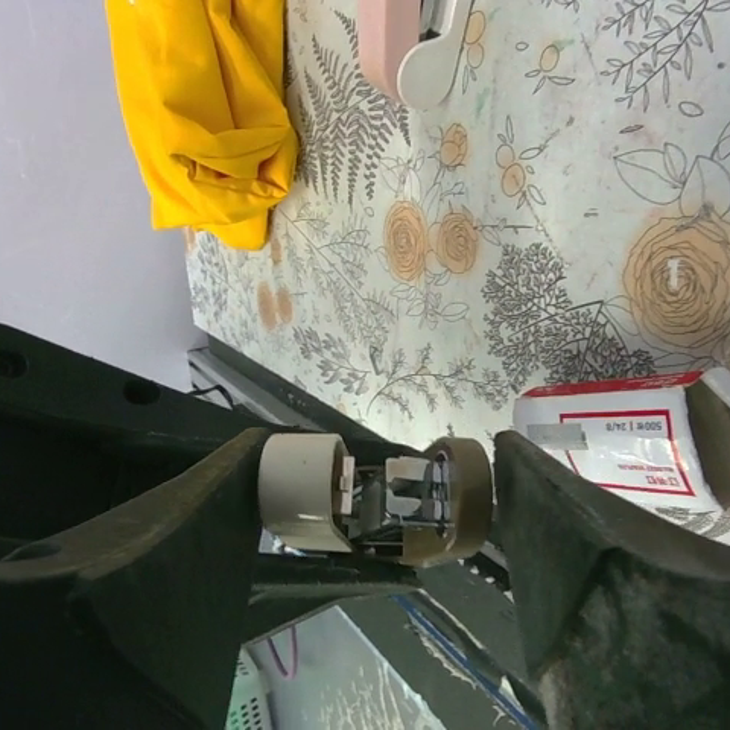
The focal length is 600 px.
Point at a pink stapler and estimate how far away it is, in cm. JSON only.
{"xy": [411, 38], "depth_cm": 22.3}
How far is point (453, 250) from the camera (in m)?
0.26
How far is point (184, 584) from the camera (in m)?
0.09
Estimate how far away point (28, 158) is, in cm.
63.3
